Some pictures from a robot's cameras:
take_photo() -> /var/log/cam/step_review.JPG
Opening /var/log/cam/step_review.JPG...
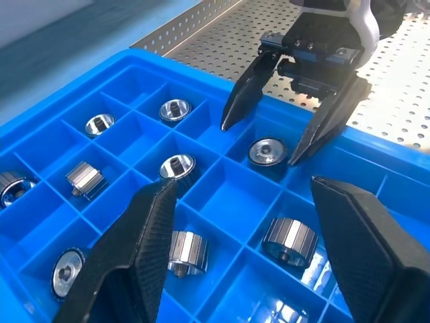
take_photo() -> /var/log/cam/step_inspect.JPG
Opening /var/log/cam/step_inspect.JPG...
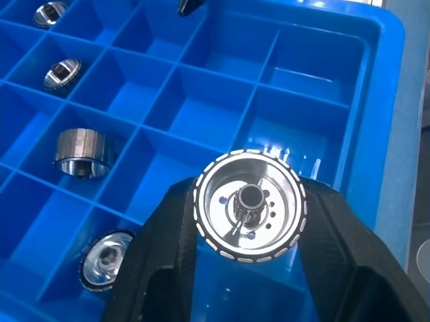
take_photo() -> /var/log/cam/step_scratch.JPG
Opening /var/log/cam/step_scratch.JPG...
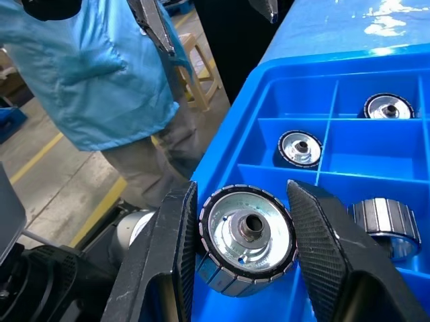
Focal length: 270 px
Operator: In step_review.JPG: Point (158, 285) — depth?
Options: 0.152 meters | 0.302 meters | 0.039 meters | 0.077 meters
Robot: 0.077 meters
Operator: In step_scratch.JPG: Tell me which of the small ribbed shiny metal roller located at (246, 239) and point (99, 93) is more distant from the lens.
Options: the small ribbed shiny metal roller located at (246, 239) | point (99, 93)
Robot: point (99, 93)
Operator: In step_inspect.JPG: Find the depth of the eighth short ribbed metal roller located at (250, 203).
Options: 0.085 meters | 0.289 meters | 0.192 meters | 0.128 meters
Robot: 0.085 meters
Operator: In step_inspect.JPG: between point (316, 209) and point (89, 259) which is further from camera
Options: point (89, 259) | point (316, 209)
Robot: point (89, 259)
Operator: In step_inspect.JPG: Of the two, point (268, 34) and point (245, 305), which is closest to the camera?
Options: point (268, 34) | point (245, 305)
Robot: point (245, 305)
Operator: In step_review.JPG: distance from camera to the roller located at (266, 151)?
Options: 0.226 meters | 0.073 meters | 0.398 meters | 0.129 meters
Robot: 0.226 meters
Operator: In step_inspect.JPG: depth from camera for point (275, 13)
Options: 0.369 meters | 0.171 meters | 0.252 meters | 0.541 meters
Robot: 0.171 meters
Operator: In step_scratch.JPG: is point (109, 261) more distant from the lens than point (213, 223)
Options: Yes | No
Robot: Yes
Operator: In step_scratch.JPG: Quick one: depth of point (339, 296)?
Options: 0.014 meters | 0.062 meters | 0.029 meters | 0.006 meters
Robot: 0.062 meters
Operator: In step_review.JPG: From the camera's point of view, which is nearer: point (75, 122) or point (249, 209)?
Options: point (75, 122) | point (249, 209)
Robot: point (249, 209)
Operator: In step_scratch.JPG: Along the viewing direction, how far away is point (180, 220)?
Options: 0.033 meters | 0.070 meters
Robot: 0.070 meters
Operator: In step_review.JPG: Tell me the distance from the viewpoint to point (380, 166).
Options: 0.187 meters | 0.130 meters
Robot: 0.187 meters
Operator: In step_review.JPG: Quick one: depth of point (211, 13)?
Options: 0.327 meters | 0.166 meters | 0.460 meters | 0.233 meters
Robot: 0.460 meters
